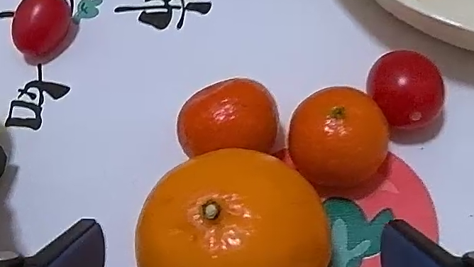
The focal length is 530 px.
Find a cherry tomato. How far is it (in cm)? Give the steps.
Pixel: (406, 84)
Edge pixels: (384, 54), (431, 121)
Size in pixels = √((431 - 384)² + (121 - 54)²) = 82 px
Actual size ≈ 3.2 cm
Distance = focal length · actual size / size in pixels = 530 · 3.2 / 82 = 20.7 cm
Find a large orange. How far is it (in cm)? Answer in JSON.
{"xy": [232, 231], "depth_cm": 11.8}
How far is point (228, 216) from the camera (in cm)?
12.0
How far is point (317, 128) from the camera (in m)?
0.182
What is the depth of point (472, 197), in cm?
18.4
